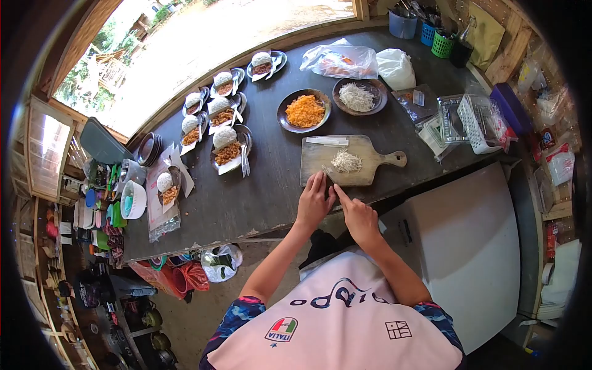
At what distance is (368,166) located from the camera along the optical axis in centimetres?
51.5

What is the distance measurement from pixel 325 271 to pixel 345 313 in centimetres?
19.3

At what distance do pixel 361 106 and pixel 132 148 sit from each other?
1489 millimetres

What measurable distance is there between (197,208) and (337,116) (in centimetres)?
63.0

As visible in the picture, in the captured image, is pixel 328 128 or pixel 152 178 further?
pixel 152 178

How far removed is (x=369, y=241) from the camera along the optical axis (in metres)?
0.39

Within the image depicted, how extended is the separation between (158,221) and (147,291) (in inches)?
86.53

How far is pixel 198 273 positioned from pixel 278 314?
1395 mm

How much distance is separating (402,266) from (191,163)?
86.1 cm

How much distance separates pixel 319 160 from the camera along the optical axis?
55.9 centimetres

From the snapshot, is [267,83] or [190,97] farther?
[190,97]

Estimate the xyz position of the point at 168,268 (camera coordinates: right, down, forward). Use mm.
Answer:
(-1299, 751, 1452)

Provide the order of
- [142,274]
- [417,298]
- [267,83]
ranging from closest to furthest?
[417,298]
[267,83]
[142,274]

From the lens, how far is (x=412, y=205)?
560 millimetres

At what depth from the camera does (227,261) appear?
1.33 m

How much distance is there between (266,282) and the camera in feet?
1.49

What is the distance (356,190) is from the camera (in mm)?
526

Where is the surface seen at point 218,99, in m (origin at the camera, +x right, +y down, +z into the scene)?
(-0.346, -0.409, 0.695)

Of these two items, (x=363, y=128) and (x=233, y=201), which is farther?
(x=233, y=201)

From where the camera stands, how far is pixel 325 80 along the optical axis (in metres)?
0.63

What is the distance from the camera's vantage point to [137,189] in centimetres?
70.9

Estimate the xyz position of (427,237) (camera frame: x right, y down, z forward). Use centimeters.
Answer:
(43.2, 14.8, 51.5)

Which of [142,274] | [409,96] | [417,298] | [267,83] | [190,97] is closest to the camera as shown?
[417,298]
